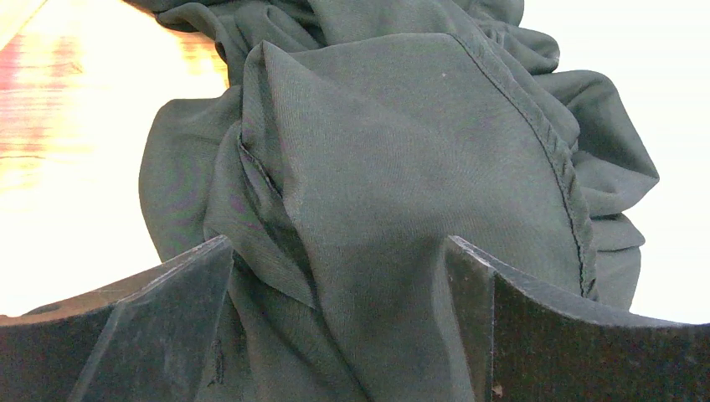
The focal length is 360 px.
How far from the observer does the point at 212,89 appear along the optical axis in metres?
0.22

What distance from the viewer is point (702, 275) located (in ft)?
0.82

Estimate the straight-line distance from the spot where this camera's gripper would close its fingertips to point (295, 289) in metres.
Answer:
0.03

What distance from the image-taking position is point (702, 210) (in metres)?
0.25

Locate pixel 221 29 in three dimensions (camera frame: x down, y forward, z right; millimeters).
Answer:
(-96, 204, -74)

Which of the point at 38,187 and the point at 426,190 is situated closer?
the point at 426,190

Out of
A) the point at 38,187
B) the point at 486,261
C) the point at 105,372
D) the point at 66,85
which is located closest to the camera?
the point at 105,372

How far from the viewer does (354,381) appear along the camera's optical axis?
0.16 meters

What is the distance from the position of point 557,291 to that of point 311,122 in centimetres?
10.4

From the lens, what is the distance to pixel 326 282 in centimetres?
14.9

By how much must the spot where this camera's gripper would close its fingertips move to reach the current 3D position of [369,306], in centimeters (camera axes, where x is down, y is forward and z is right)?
(2.6, 0.4, 1.4)

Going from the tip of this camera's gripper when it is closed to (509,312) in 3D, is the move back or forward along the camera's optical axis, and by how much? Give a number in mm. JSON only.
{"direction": "back", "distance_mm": 60}

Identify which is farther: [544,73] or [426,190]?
[544,73]

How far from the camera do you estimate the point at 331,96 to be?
0.510 ft

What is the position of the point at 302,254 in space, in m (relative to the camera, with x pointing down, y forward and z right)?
(0.026, 0.168, -0.023)

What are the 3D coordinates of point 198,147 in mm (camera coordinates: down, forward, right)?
(-26, 183, -78)

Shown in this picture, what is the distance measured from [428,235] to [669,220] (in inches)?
9.09

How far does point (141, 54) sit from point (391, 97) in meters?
0.17

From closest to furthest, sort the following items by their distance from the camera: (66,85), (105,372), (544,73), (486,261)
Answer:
(105,372) < (486,261) < (66,85) < (544,73)

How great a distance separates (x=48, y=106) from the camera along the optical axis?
19.6cm

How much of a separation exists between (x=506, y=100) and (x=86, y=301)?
178 millimetres

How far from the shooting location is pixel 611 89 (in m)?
0.27

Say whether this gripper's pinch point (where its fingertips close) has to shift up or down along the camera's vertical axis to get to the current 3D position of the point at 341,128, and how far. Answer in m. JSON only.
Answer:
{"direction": "up", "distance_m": 0.049}

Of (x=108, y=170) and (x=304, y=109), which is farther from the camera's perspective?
(x=108, y=170)

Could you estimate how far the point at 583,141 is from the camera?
26.2cm

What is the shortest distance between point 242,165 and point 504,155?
0.12m

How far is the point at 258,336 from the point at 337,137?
0.09 meters
